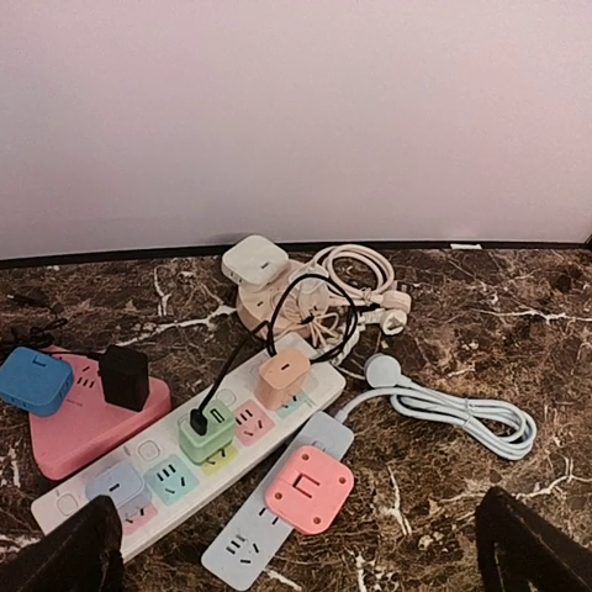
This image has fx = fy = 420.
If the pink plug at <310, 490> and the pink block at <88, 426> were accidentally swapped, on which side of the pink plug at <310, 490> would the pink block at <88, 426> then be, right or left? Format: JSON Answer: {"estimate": "right"}
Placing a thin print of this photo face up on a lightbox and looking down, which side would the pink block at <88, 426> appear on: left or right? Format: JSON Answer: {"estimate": "left"}
